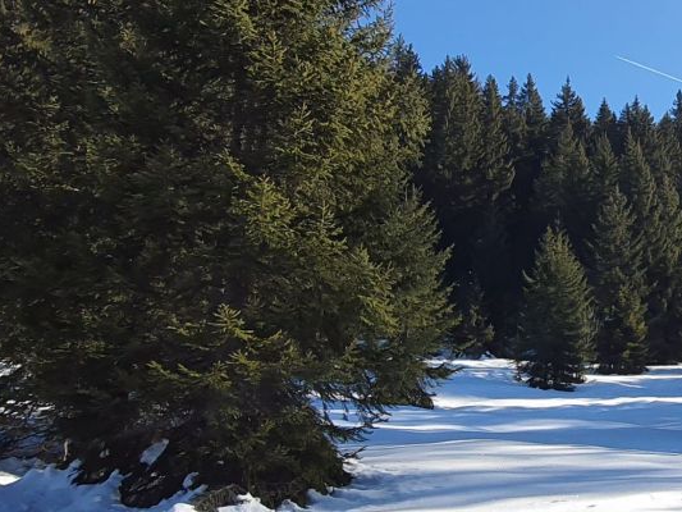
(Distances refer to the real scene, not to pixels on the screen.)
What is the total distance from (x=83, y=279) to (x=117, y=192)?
2.89 feet

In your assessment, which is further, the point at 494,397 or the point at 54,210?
the point at 494,397

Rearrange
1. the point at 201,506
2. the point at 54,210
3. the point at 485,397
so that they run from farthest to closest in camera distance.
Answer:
the point at 485,397 → the point at 54,210 → the point at 201,506

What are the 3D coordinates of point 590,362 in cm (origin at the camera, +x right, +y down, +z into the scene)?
(899, 396, 3543)

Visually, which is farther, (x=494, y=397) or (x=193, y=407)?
(x=494, y=397)

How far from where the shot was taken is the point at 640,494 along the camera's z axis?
8.67 m

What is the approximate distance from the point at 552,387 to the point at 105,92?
84.3ft

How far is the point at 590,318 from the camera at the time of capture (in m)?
35.4

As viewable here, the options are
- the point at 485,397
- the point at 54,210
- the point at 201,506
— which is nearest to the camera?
the point at 201,506

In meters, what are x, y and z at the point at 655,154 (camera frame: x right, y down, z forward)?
(19.20, -6.40, 59.04)

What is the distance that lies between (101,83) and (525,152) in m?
57.3

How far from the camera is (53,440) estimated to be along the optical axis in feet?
41.5

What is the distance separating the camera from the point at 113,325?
997 centimetres

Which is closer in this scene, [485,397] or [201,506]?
[201,506]

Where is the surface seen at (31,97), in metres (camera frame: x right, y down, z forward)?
(-3.17, -1.76, 12.74)

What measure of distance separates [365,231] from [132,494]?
10.7ft

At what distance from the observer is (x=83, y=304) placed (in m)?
10.4

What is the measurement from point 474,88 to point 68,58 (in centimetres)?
5685

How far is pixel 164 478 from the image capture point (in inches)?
403

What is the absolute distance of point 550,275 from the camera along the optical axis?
3635cm

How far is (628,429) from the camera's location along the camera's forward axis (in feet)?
57.9

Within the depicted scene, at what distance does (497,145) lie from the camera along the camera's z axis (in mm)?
59363

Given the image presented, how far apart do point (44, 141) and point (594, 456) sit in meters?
6.92
